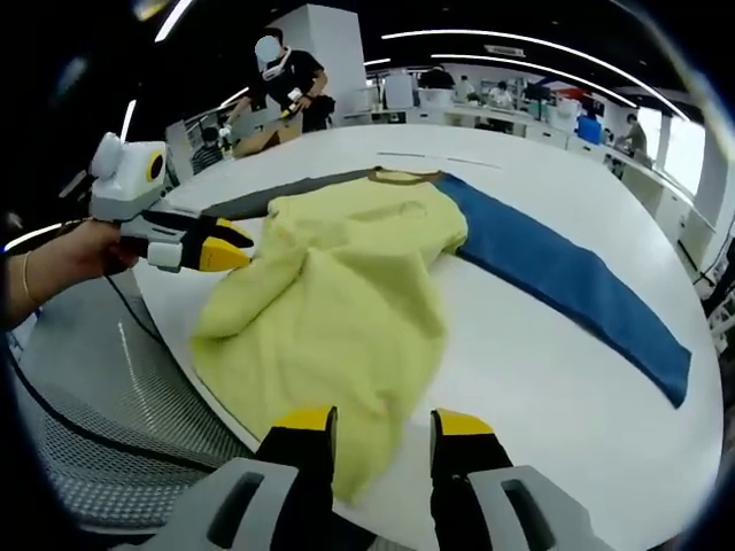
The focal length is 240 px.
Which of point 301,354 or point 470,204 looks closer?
point 301,354

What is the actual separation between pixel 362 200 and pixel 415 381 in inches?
10.11

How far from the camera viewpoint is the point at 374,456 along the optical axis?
0.111 metres

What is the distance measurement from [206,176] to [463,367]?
1415mm

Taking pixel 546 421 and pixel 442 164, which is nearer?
pixel 546 421

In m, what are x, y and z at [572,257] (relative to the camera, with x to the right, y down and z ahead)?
(0.212, -0.041, 0.200)

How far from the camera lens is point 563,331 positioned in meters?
0.148

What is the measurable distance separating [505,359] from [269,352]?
0.548 ft

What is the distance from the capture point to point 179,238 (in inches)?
6.10

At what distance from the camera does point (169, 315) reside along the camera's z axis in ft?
0.727

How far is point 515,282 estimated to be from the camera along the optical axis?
191 mm

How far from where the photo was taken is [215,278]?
0.248 meters

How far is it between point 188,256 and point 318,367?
0.147 meters

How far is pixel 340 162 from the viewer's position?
20.11 inches

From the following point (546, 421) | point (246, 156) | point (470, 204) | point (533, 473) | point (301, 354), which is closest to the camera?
point (533, 473)

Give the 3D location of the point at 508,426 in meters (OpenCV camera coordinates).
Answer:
(0.074, 0.074, 0.109)

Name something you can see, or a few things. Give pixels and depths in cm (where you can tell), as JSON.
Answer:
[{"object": "blue sleeve", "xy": [570, 281], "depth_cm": 17.8}, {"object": "mesh chair", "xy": [115, 390]}, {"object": "rumpled yellow shirt", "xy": [334, 309], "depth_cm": 18.2}]

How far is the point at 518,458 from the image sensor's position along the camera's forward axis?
94 mm
